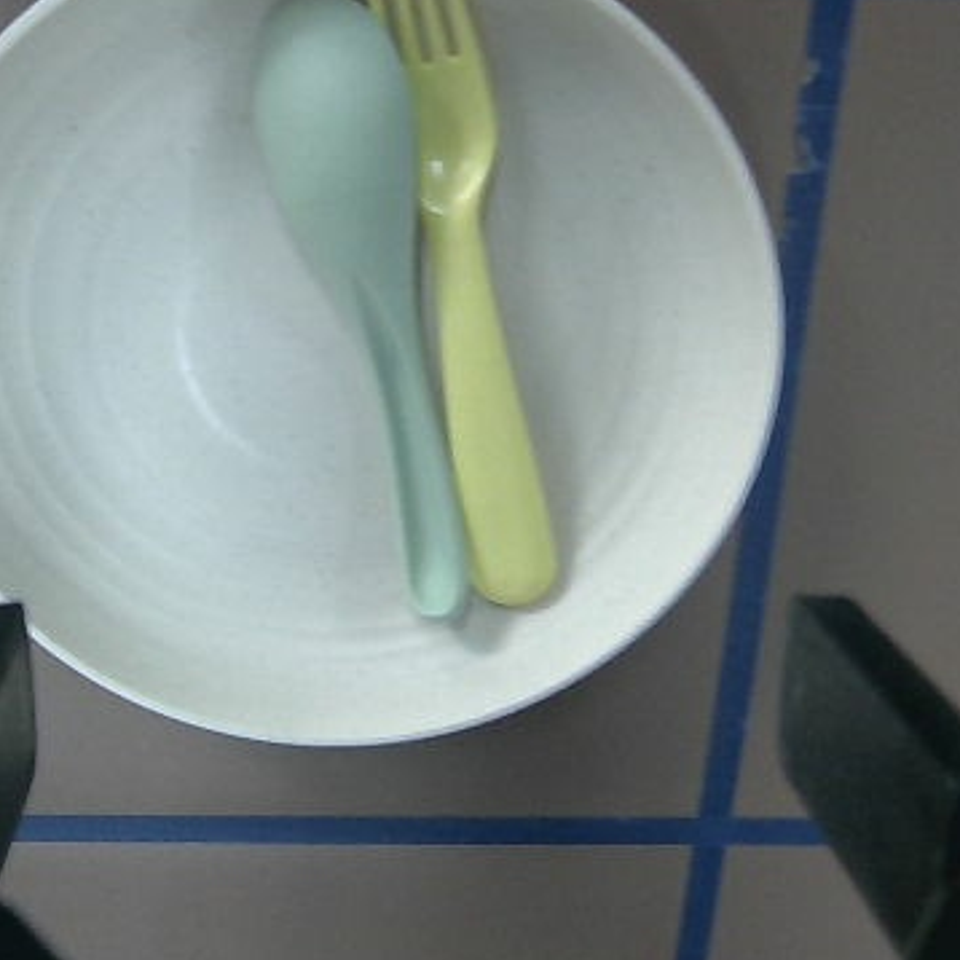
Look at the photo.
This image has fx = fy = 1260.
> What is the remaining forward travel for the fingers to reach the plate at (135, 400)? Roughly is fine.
The remaining forward travel before the fingers are even with the plate at (135, 400) is 6 inches.
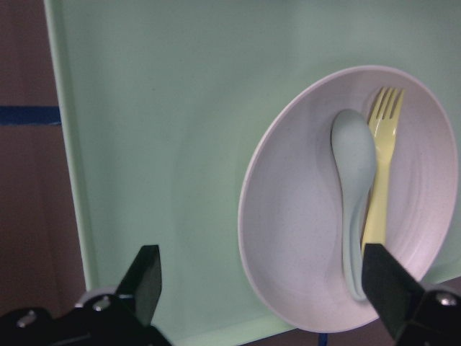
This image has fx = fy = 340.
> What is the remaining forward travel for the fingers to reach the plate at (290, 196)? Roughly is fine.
The remaining forward travel before the fingers are even with the plate at (290, 196) is 3 inches.
